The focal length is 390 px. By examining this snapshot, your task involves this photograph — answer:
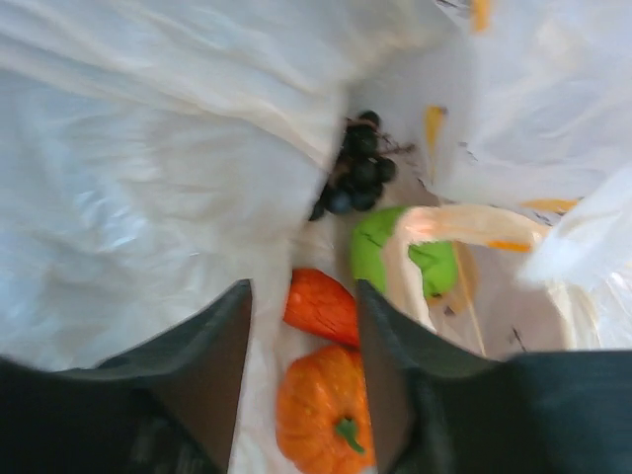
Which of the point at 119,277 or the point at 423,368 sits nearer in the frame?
the point at 423,368

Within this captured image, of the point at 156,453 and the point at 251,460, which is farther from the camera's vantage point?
the point at 251,460

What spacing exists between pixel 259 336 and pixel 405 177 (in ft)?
0.53

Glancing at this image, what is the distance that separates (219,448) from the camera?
101 millimetres

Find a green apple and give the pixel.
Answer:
(375, 262)

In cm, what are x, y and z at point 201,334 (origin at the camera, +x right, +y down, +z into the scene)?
(-2.8, 2.3, 9.4)

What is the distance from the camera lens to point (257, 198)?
0.28 metres

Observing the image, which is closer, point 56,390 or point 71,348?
point 56,390

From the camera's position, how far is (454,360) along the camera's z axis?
0.07 m

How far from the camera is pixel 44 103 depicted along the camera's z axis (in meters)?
0.27

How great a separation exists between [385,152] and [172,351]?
238 mm

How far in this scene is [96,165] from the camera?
268 mm

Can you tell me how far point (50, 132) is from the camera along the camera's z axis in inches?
10.39

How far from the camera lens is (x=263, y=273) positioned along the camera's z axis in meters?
0.28

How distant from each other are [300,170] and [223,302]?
184mm

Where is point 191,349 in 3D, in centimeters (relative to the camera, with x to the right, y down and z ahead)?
(-2.8, 2.4, 8.5)

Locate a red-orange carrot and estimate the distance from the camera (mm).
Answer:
(321, 303), 256 mm

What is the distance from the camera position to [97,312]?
259mm

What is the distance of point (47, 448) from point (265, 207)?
24.4cm
